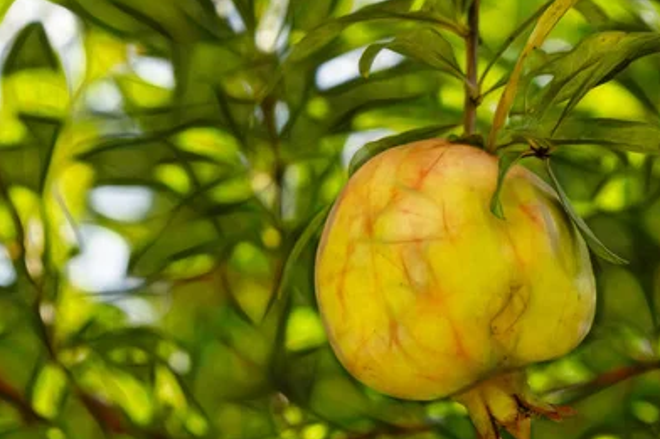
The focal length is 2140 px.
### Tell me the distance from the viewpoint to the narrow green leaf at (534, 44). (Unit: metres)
0.606

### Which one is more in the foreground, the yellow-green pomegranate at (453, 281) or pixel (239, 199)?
yellow-green pomegranate at (453, 281)

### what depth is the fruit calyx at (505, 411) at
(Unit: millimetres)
628

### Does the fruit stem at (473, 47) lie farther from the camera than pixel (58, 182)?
No

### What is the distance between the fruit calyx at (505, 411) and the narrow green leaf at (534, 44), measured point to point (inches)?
4.3

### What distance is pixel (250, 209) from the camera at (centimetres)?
77.0

